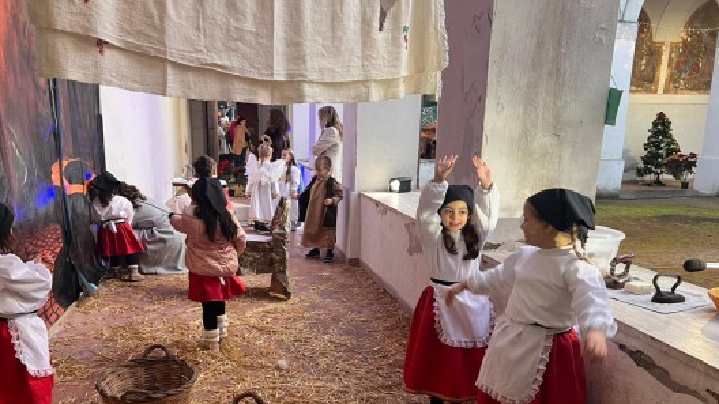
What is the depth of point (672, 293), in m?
3.037
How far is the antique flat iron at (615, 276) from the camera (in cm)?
338.9
